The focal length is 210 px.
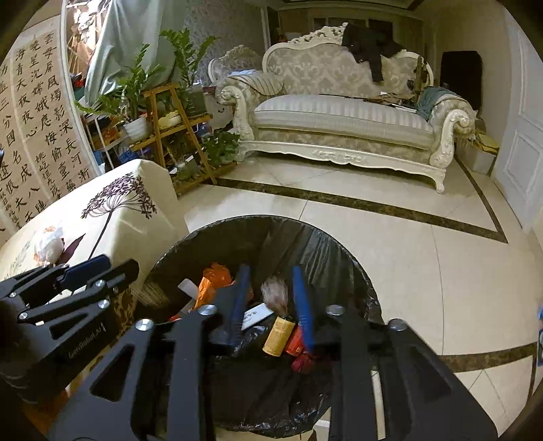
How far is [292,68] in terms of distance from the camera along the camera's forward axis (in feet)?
5.167

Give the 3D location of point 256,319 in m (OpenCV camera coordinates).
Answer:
(-0.021, 0.132, 0.252)

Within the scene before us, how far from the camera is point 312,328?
70 millimetres

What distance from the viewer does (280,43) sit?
1.578 meters

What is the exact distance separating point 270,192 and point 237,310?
4.114 feet

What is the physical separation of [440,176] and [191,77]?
70.75 inches

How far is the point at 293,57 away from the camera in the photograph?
1.528 metres

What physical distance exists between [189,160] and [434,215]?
1.702 m

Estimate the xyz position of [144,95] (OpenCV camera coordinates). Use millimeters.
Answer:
(-713, -691, 856)

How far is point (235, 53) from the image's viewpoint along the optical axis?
2.595 m

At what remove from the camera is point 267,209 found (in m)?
1.193

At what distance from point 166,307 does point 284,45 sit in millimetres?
2285

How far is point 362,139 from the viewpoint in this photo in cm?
121.2

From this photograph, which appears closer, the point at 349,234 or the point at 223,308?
the point at 223,308

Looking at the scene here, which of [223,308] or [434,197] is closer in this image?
[223,308]

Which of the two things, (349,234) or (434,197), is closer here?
(349,234)

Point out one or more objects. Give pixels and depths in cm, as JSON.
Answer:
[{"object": "yellow box", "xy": [279, 336], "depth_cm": 22.0}, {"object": "table", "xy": [129, 190], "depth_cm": 27.2}, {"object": "black liner", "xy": [322, 251], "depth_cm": 26.0}]

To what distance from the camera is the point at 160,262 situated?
0.829 feet
